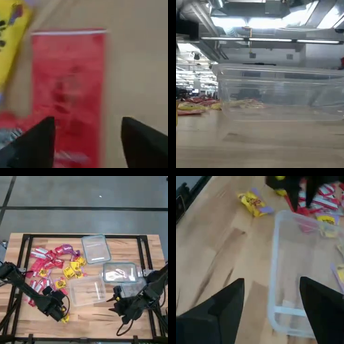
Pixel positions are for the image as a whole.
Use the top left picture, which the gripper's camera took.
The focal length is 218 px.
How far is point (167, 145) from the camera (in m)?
0.070
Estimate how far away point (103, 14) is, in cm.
14.0
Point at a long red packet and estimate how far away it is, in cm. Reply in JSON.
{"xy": [70, 92], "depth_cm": 13.7}
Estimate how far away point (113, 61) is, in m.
0.135
